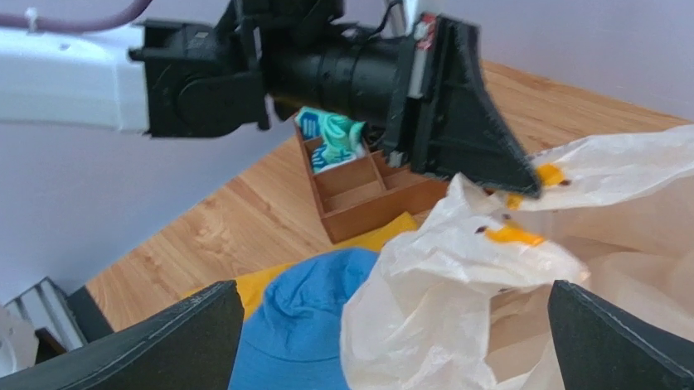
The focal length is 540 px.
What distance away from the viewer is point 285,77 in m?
0.374

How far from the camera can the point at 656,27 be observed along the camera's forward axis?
2.097ft

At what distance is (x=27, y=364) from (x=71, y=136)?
1.180ft

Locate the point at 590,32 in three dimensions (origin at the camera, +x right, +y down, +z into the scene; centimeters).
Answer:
(33.4, -22.2, 71.6)

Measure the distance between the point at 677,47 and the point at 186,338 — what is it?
2.326 ft

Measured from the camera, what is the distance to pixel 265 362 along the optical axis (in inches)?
22.25

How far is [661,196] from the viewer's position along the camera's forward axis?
0.300 metres

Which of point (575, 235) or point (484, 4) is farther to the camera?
point (484, 4)

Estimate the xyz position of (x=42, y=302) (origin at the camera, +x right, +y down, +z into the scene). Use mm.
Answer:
(-425, 153, 780)

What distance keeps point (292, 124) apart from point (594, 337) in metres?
0.816

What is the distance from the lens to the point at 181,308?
0.122 metres

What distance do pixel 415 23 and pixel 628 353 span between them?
0.882 ft

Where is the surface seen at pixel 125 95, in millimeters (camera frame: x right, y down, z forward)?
(-134, -60, 344)

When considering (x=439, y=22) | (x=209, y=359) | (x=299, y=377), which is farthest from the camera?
(x=299, y=377)

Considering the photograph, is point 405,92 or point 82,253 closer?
point 405,92

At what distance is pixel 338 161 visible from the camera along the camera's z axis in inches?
29.41

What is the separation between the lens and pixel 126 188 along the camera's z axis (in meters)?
0.812

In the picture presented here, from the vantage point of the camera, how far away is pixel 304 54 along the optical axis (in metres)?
0.366

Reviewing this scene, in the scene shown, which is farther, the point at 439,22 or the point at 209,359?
the point at 439,22

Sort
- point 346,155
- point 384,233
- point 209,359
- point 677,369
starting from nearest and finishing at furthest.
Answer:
point 677,369, point 209,359, point 384,233, point 346,155

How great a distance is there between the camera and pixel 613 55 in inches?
27.89

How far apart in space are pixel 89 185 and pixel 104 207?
0.040m

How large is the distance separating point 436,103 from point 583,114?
1.576ft
